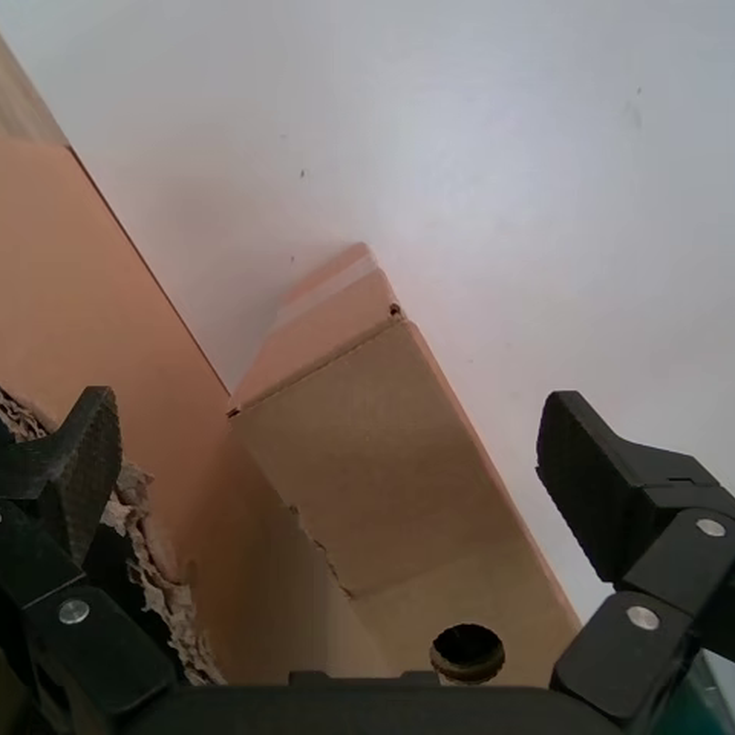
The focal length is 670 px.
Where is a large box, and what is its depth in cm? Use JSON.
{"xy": [354, 429], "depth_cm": 15.0}
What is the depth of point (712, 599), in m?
0.088
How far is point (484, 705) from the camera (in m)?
0.070
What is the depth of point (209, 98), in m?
0.306
